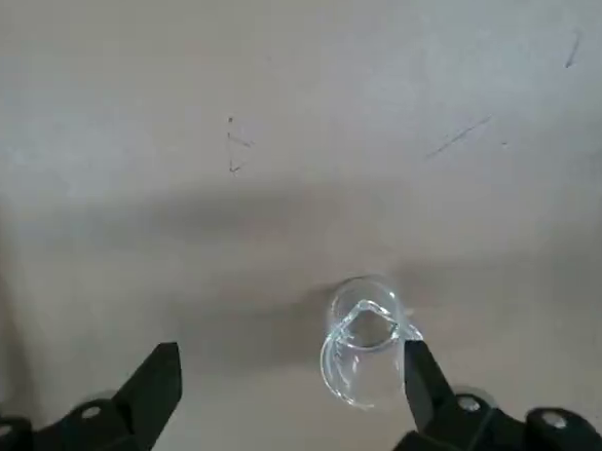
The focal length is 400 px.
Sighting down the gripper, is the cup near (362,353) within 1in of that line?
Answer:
no
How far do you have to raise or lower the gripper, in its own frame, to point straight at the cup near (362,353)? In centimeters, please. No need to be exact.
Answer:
down 5cm
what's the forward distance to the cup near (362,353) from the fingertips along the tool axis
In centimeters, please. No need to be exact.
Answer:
8cm
